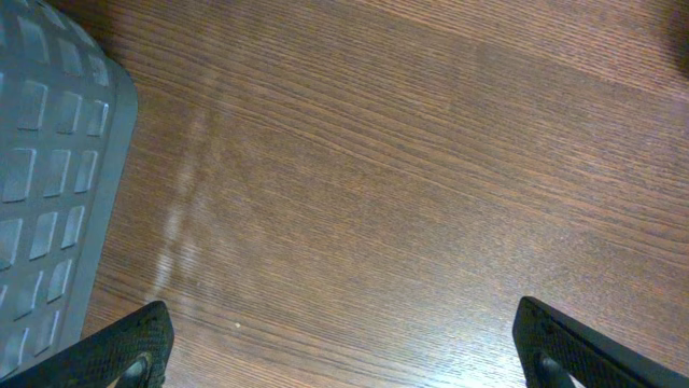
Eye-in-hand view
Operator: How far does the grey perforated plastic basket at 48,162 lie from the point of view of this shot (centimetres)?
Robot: The camera is 18.3 centimetres from the grey perforated plastic basket at 48,162.
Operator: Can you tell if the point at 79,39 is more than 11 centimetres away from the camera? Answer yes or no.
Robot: Yes.
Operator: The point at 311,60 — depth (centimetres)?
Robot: About 25.2 centimetres from the camera.
